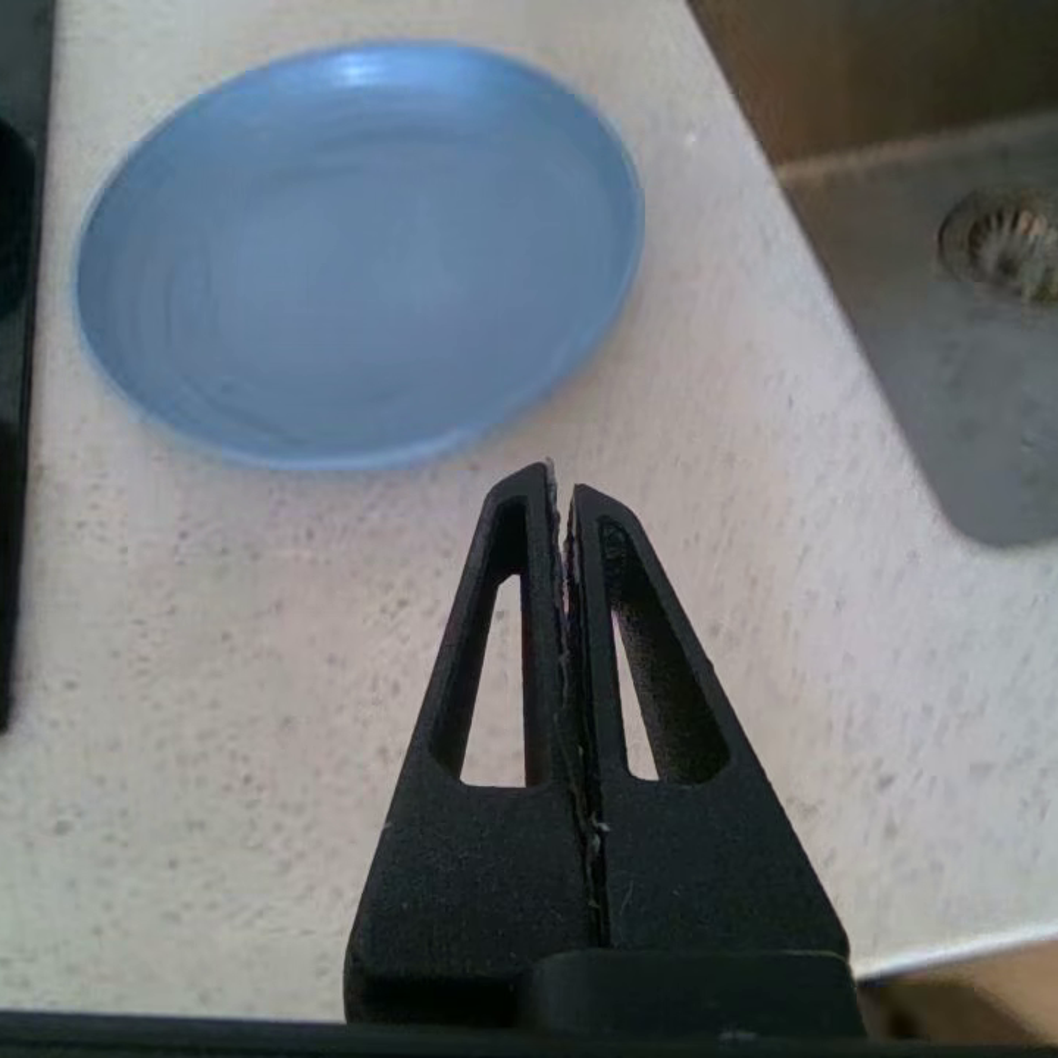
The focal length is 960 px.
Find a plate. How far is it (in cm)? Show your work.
Position in the image: (357, 249)
Opposite edges: (77, 255), (639, 255)
Apparent size = 639 − 77 = 562 px
Physical size ≈ 19.6 cm
Distance from the camera = focal length × physical size / apparent size = 960 × 19.6 / 562 = 33.5 cm
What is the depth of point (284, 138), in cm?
38.5
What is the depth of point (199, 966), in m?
0.245
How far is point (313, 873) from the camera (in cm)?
25.4
